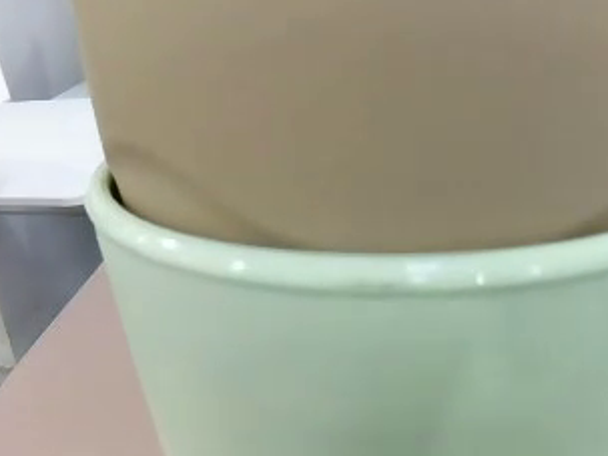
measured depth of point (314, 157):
62 mm.
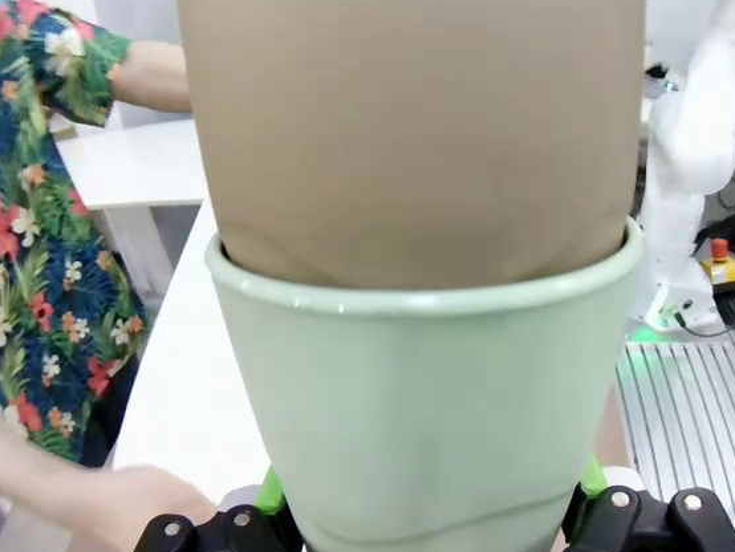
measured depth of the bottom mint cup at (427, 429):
66 mm.
